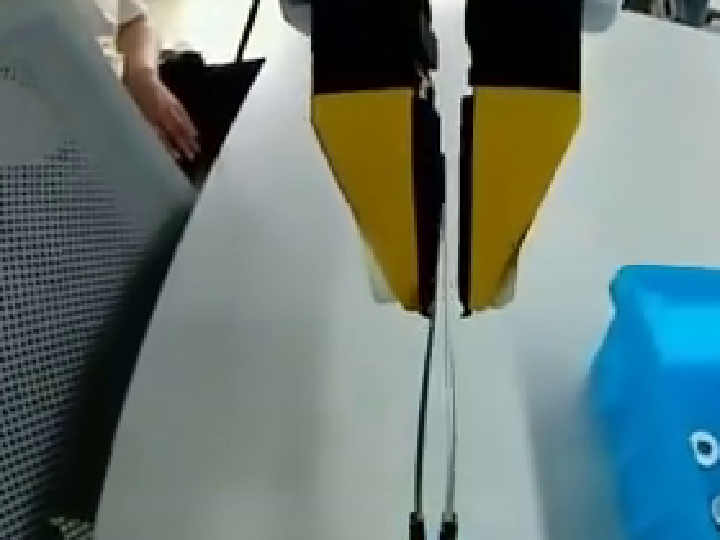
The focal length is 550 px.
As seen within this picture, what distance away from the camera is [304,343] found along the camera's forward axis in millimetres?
222

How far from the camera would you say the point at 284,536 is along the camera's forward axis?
16.3 centimetres

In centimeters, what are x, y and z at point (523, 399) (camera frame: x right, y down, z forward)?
(6.3, 5.0, 19.9)

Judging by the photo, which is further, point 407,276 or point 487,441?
point 487,441

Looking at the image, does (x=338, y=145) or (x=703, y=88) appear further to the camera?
(x=703, y=88)

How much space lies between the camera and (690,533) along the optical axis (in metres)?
0.115

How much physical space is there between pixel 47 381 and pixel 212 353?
0.077m

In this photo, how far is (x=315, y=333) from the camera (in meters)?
0.226

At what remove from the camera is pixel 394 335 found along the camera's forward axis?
0.225 metres

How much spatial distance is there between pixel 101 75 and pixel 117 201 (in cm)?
6.8

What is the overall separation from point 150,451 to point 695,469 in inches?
7.23

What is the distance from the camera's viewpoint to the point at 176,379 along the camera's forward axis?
210mm

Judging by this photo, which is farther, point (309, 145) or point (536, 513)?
point (309, 145)

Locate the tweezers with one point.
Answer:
(433, 430)

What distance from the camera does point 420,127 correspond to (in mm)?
100

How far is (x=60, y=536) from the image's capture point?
183mm

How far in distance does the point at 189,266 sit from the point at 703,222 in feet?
0.964

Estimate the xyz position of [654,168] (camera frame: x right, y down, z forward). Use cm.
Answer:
(19.6, -7.4, 32.7)
